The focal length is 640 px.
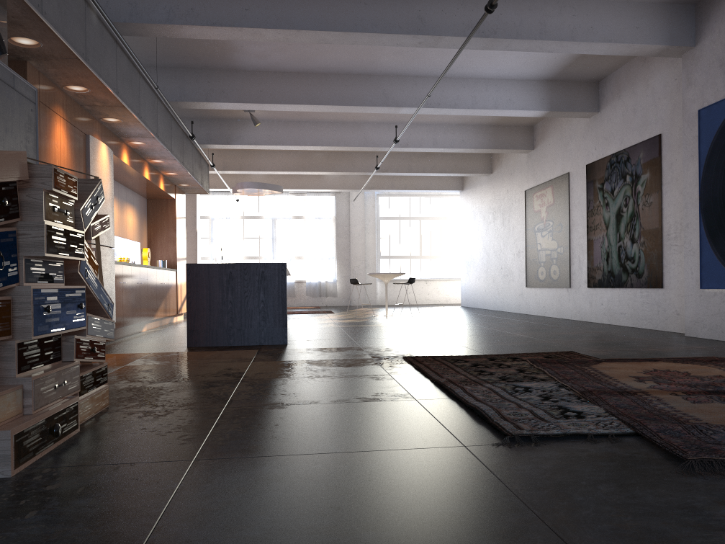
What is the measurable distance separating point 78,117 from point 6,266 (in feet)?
16.7

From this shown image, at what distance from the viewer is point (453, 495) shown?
2032 mm

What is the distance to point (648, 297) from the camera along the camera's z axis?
894 cm

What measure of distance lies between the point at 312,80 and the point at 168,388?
674cm

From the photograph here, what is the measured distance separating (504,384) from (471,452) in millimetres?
1606

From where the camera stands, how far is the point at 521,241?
14076mm

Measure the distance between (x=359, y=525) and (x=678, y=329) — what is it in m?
7.66

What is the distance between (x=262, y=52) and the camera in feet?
29.8

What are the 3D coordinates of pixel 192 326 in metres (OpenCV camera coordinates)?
(-1.95, 0.63, 7.40)

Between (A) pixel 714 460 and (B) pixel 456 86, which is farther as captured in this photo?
(B) pixel 456 86

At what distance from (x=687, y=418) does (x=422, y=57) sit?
743 centimetres

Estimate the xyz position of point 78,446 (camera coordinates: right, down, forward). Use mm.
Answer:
(-1234, 758, 2804)

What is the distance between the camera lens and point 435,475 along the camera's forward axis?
2.25 meters

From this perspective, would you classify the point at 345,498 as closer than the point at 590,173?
Yes

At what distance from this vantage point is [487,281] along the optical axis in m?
16.6

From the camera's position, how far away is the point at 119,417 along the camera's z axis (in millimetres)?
3413

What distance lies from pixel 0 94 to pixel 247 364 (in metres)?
2.73

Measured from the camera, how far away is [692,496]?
6.44 ft

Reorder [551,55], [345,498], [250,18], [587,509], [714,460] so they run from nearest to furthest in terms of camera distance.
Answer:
[587,509] → [345,498] → [714,460] → [250,18] → [551,55]

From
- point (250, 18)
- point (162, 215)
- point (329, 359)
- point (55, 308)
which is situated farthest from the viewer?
point (162, 215)

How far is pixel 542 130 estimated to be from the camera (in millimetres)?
12840

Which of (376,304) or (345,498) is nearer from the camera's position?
(345,498)

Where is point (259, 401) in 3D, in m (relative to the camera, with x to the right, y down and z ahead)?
(-0.61, 0.77, 3.79)
